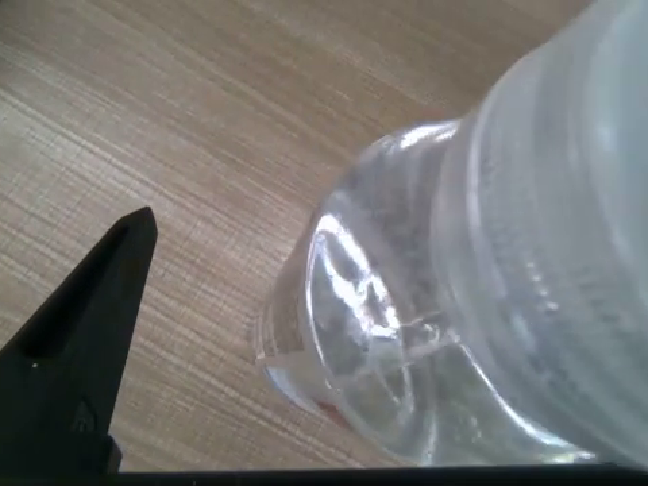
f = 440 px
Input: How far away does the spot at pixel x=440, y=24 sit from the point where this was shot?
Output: 28.6 cm.
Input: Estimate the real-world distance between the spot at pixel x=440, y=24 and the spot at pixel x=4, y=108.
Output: 25.8 cm.
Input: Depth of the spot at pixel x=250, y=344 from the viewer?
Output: 21.0 cm.
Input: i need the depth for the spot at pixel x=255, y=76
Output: 24.7 cm.
